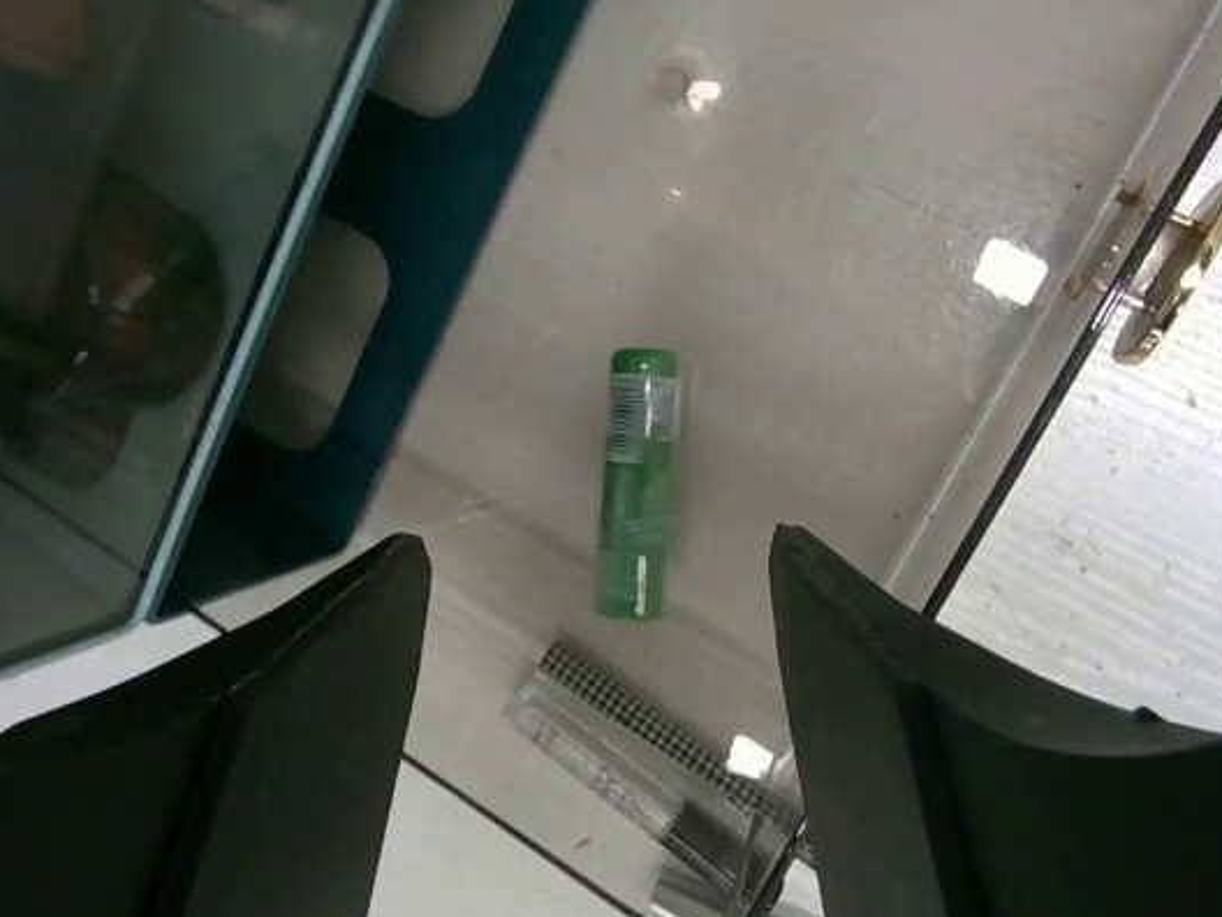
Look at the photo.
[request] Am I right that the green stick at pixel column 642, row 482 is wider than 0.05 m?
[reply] no
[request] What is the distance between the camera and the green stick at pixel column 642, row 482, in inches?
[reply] 9.5 in
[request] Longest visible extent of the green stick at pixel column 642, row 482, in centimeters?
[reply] 7.3 cm
